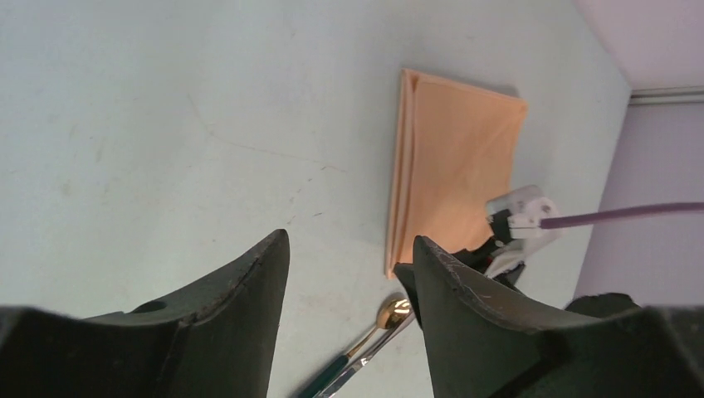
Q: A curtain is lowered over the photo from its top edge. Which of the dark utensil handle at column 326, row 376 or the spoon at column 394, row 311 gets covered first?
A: the spoon
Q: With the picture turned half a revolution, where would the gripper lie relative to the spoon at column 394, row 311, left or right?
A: right
